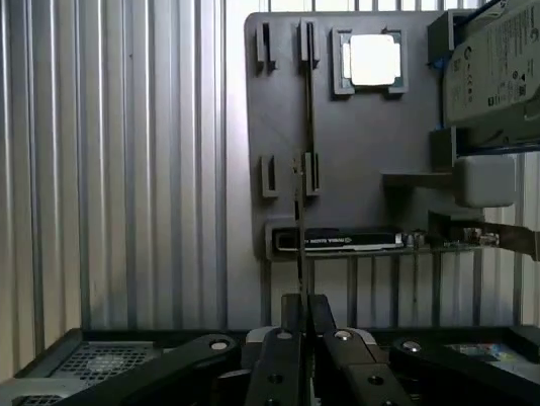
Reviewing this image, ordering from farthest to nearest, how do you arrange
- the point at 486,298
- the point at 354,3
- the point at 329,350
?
the point at 486,298, the point at 354,3, the point at 329,350

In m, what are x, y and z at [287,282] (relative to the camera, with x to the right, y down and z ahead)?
(0.016, 0.073, 0.363)

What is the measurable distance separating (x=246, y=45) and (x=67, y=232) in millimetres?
225

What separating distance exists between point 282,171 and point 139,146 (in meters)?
0.127

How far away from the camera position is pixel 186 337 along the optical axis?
0.344 metres

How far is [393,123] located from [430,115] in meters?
0.034

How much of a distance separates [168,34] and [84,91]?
0.088 meters

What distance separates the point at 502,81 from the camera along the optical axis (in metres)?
0.268

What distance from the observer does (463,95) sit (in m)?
0.313

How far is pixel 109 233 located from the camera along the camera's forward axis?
13.72 inches

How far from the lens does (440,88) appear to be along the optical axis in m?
0.351

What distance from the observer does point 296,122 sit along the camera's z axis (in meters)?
0.345

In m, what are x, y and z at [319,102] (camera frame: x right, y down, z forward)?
(0.043, -0.087, 0.346)

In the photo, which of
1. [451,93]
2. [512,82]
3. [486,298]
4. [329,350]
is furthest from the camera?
[486,298]

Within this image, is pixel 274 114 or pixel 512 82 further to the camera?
pixel 274 114

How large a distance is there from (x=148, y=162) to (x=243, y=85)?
0.107m

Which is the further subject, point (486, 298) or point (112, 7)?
point (486, 298)

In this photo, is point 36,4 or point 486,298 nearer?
point 36,4

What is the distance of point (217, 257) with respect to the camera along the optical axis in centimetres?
35.6

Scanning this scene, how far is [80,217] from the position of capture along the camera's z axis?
1.137ft

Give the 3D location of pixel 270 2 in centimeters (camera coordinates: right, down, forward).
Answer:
(0.1, -17.8, 34.8)

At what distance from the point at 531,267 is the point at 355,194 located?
7.59 inches

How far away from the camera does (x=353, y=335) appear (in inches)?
4.47
